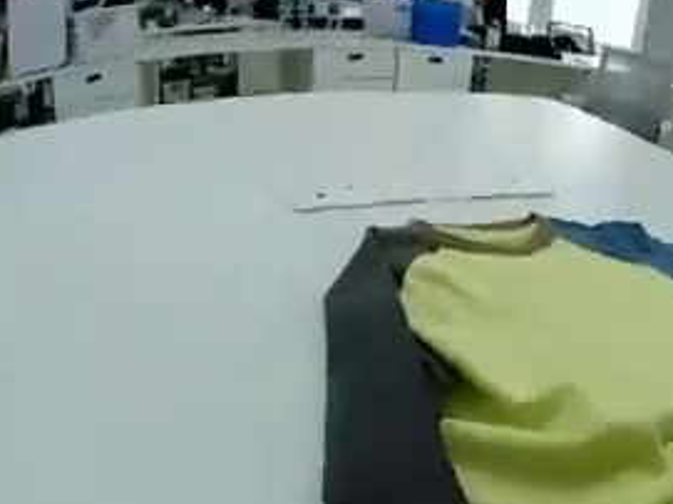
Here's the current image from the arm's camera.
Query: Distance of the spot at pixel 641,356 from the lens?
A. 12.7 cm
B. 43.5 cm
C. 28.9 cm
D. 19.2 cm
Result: C
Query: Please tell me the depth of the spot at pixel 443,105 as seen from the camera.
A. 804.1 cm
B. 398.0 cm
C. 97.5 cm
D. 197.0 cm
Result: C
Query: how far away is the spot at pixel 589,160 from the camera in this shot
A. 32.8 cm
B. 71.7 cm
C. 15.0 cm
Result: B
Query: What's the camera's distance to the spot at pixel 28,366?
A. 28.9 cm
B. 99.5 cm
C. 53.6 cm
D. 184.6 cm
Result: A
